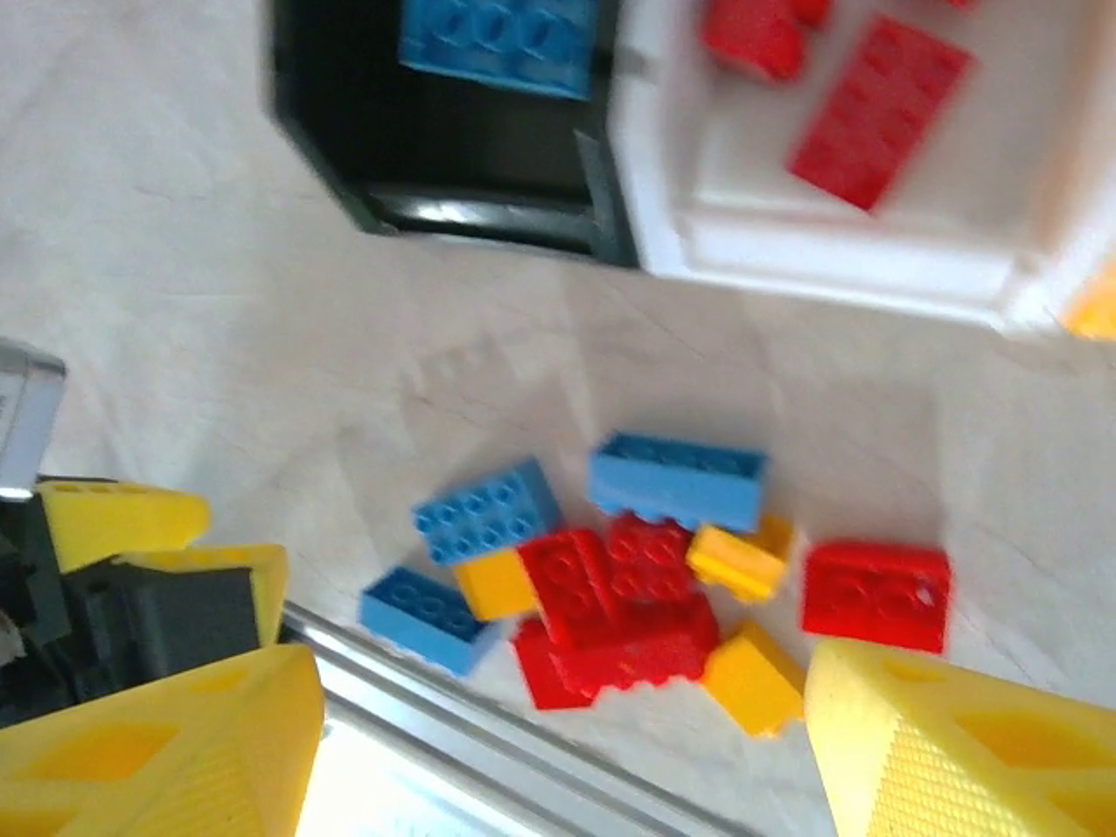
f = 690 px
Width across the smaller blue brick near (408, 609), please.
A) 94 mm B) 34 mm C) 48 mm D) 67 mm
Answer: B)
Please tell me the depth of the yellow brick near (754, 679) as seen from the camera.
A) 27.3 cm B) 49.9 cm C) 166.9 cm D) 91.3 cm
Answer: A)
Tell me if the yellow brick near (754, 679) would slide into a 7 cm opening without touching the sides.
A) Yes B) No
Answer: A)
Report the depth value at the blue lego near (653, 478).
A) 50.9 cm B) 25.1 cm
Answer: B)
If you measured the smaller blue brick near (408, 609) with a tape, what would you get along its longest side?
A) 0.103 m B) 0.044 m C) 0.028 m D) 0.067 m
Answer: D)
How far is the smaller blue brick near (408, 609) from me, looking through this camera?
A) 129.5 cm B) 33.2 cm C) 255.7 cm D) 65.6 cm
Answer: B)
